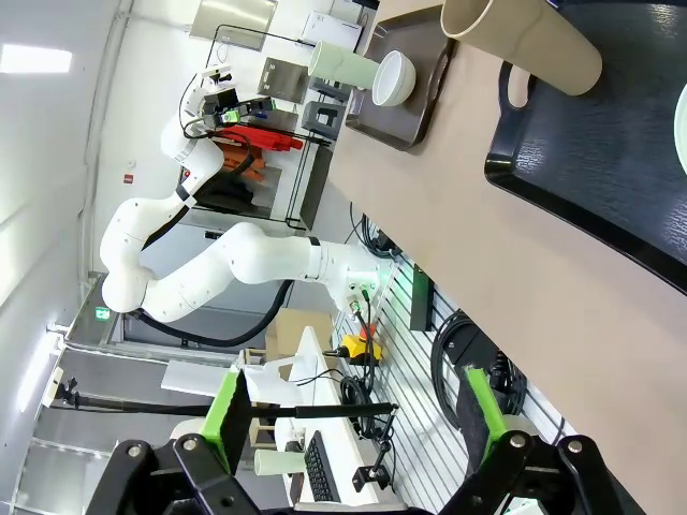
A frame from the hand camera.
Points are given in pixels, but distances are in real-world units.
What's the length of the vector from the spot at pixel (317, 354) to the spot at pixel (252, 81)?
My estimate is 310.2 centimeters.

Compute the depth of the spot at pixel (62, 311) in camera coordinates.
313.0 centimeters from the camera.

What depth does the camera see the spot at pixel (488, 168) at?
Depth: 43.8 centimeters.

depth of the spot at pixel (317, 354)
Approximately 120.9 centimeters.

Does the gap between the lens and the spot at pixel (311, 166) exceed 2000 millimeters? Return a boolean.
true

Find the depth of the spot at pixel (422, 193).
Roughly 62.1 centimeters from the viewpoint.

